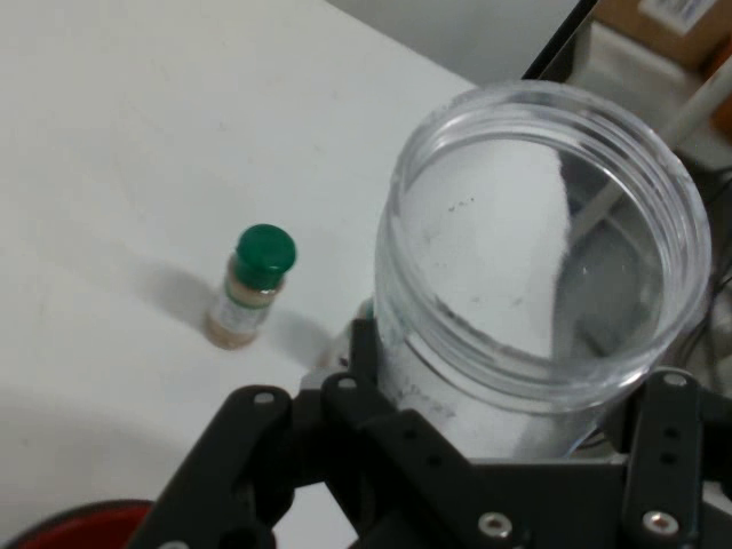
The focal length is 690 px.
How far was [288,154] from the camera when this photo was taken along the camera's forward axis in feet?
2.009

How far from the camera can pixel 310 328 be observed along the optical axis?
0.518m

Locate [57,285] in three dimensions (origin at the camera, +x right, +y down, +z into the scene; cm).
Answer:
(-20.4, 0.8, 46.0)

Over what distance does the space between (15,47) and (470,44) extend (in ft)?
2.227

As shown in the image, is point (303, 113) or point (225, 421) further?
point (303, 113)

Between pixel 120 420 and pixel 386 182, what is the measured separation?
325 mm

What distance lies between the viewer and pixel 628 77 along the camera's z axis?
1143 millimetres

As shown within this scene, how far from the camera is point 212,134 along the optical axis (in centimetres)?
59.0

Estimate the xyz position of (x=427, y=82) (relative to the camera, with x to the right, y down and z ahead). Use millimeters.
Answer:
(66, -209, 759)

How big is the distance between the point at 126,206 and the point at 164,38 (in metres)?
0.201

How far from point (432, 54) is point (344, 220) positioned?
563 mm

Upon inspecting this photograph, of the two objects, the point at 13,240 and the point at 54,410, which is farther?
the point at 13,240

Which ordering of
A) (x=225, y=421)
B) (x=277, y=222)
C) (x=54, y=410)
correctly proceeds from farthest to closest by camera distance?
(x=277, y=222)
(x=54, y=410)
(x=225, y=421)

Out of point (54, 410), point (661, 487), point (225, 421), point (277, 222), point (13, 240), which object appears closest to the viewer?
point (661, 487)

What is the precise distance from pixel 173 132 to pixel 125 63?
0.081 metres

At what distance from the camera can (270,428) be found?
131 millimetres

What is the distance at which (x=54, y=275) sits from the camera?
462 millimetres

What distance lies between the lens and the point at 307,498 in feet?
1.461

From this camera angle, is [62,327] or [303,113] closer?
[62,327]

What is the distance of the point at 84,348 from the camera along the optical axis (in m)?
0.443

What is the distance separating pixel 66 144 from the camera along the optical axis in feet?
1.721

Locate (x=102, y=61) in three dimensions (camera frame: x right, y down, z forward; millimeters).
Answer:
(-222, -179, 586)

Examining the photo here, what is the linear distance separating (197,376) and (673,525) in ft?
1.303
